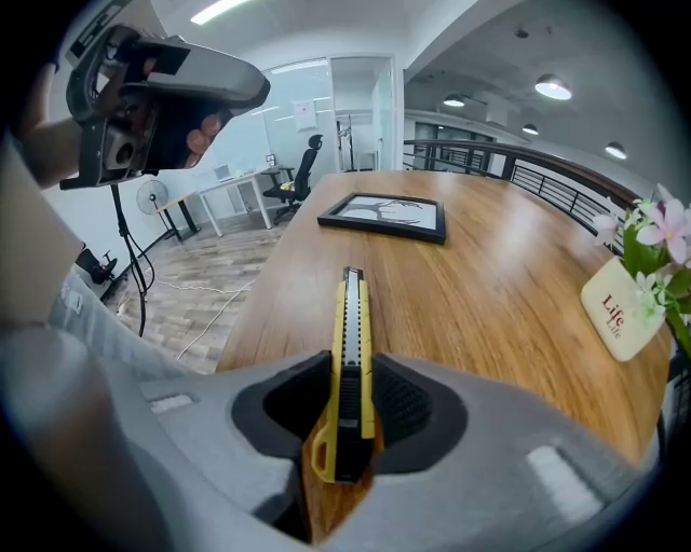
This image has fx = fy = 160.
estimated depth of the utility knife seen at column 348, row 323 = 12.0 centimetres
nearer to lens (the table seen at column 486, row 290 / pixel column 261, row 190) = The table seen at column 486, row 290
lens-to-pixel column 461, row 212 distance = 28.3 centimetres
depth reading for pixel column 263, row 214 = 202.0 centimetres
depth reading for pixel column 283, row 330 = 13.5 centimetres
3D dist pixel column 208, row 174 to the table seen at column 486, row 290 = 365.1 centimetres
